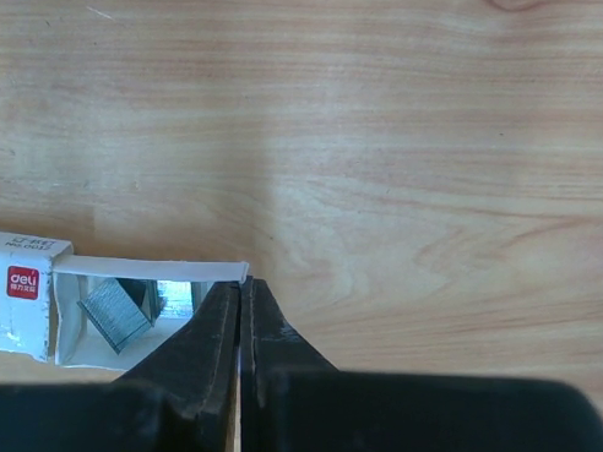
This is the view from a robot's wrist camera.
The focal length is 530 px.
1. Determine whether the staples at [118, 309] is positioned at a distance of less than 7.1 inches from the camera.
yep
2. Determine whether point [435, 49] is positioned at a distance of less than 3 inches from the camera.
nope
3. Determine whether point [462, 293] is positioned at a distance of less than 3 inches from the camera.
nope
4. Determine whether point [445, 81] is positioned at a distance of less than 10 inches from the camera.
yep
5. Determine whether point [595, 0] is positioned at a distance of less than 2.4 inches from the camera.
nope
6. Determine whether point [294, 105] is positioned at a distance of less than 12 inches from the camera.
yep
